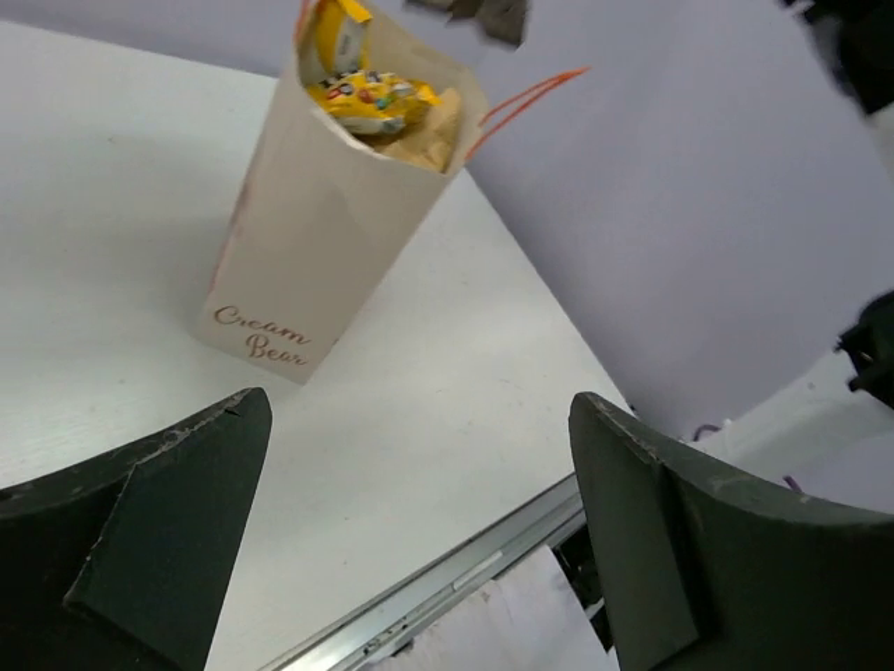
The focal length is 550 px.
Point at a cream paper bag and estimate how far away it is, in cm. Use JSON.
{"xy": [327, 213], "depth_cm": 38.2}
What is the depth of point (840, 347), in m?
0.450
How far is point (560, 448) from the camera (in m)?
0.704
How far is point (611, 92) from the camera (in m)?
0.856
